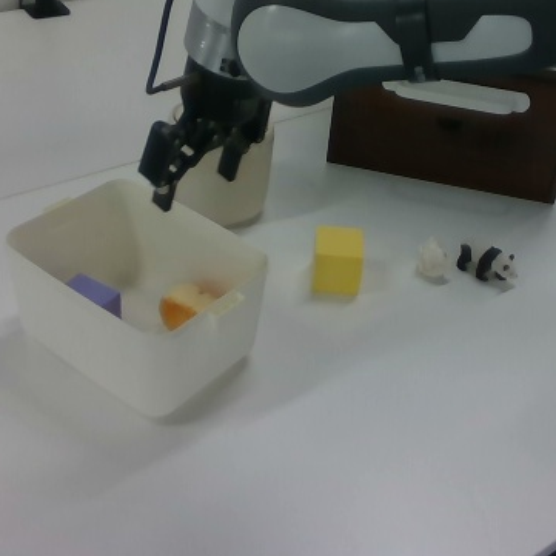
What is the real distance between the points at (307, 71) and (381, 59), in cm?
5.4
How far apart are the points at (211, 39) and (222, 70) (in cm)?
2.9
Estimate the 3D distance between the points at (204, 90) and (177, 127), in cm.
4.6
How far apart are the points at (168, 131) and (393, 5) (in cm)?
29.0
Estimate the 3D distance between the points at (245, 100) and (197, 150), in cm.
7.2
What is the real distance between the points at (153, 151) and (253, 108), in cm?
10.0
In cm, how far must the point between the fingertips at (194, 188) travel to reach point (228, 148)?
5.4
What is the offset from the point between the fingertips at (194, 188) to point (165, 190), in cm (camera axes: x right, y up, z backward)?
-2.1, -0.2, 5.6
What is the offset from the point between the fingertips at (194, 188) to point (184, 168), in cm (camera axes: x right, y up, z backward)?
-0.3, 1.8, 6.6
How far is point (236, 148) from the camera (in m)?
0.957
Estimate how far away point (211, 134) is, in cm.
87.7
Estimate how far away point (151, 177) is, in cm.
86.9
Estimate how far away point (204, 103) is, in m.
0.842
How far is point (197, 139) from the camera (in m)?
0.875
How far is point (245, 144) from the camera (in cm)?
94.8
